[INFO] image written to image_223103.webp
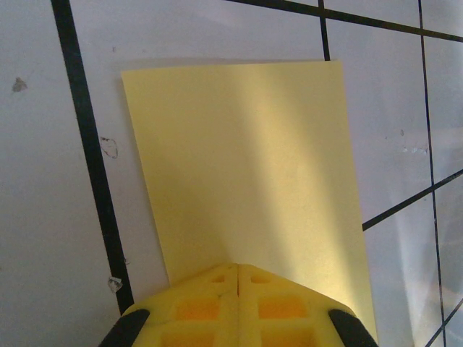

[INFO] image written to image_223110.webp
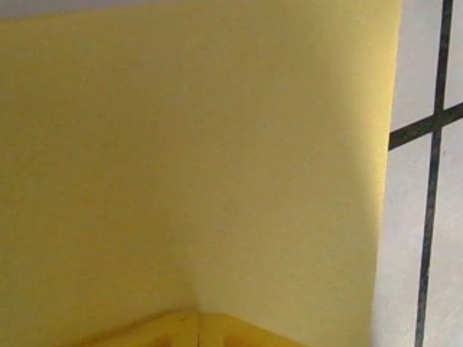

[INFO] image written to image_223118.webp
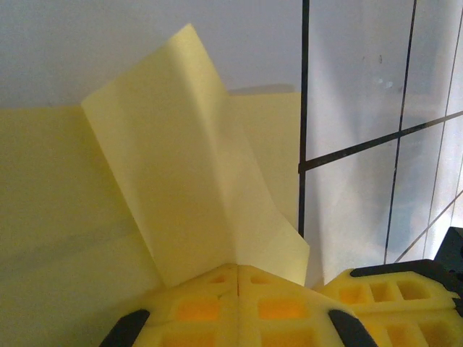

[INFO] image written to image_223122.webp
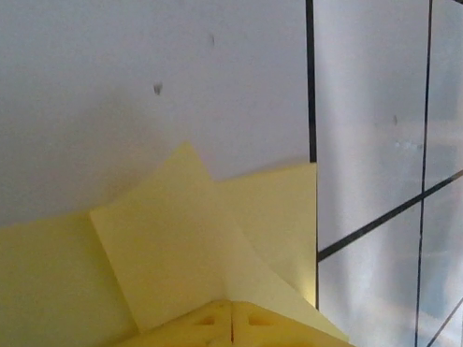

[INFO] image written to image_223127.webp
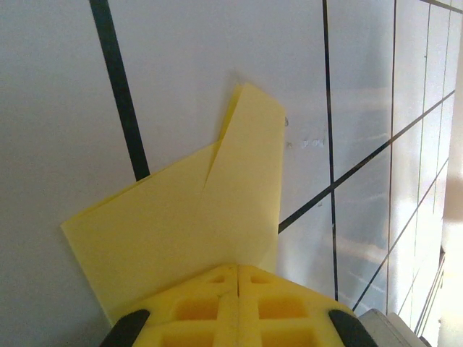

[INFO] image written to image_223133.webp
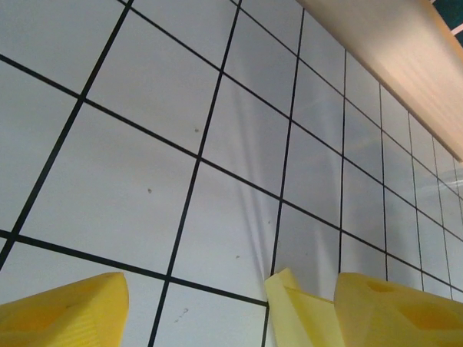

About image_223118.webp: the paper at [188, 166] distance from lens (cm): 7.6
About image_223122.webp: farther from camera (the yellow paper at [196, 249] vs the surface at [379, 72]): surface at [379, 72]
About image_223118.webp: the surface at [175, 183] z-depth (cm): 7.4
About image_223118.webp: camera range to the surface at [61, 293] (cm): 6.0
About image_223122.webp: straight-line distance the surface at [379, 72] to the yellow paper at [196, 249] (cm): 10.6
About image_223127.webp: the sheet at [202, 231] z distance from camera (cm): 8.6
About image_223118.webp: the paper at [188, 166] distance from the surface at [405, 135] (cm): 16.2
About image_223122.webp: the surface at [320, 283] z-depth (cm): 12.9
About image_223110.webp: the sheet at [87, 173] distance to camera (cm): 7.3
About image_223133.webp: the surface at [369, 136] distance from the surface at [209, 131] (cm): 29.4
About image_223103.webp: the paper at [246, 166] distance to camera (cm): 9.9
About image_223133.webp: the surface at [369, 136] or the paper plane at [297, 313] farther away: surface at [369, 136]
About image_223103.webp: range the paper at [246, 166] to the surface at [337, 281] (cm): 7.4
